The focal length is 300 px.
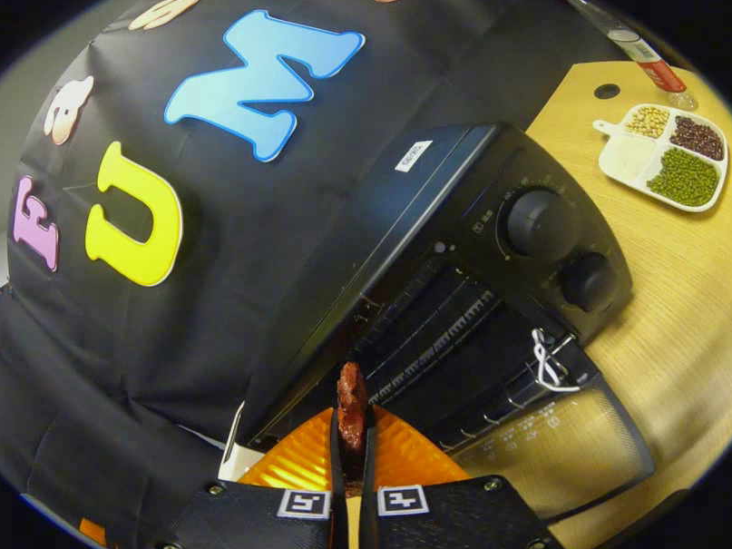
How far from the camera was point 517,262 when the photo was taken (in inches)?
5.21

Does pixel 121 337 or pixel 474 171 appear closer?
pixel 474 171

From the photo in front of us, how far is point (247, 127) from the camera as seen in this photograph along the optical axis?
0.443 meters

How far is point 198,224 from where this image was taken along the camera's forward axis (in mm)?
512

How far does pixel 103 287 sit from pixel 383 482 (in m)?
0.849

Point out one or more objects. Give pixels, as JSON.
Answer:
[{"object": "oven", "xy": [414, 155]}]

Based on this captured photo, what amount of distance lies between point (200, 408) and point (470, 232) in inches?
38.39

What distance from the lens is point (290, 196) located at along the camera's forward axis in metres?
0.512

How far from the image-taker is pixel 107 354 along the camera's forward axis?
0.647m

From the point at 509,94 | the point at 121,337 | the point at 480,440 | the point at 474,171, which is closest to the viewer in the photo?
the point at 474,171

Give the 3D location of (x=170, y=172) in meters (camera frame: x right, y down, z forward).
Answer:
(-0.387, -0.238, 0.453)

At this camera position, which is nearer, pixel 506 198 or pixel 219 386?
pixel 506 198

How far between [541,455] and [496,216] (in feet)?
0.631

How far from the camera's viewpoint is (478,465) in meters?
0.190

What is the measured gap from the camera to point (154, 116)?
1.257 ft

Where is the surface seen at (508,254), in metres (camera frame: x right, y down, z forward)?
(0.069, -0.011, 0.129)

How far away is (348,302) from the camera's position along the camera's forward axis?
0.455 feet

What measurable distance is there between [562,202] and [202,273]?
25.21 inches
